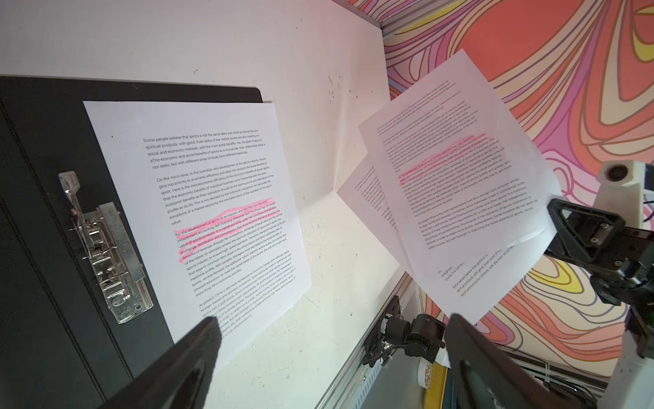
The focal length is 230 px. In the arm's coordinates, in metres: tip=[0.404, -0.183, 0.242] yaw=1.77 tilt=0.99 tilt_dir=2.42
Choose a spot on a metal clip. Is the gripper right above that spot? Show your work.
Metal clip: at (119, 271)
Where the gripper would land: (155, 265)
Offset right in the picture ≈ -0.029 m
Offset up in the picture ≈ -0.001 m
Picture right, in the arm's axes = (cos(yaw), sin(yaw)) = (cos(1.77), sin(1.77)) = (-0.198, 0.980)
Picture up, in the arm's axes = (-sin(yaw), cos(yaw)) = (-0.980, -0.198)
Move = offset right * picture right + offset up * picture up = -0.029 * (-0.198, 0.980) + (-0.001) * (-0.980, -0.198) = (0.007, -0.028) m
Goal = tip + move = (0.404, -0.183) + (0.007, -0.028) = (0.411, -0.211) m
Distance to move = sqrt(0.007^2 + (-0.028)^2) = 0.029 m
Lined up (within 0.02 m)? 0.029 >= 0.02, so no
